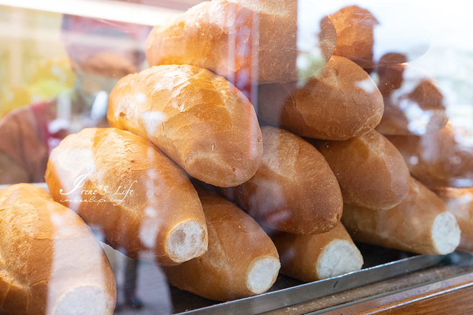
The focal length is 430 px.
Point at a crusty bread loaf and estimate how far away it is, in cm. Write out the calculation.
Pixel: (129, 194)
Opposite edges: (60, 144), (206, 249)
Size in pixels = sqrt((206 - 60)^2 + (249 - 144)^2) = 180 px
Real size: about 21.0 cm
Depth = focal length * real size / size in pixels = 430 * 21.0 / 180 = 50.2 cm
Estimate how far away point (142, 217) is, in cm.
48.7
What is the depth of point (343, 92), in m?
0.615
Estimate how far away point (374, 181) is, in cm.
66.2
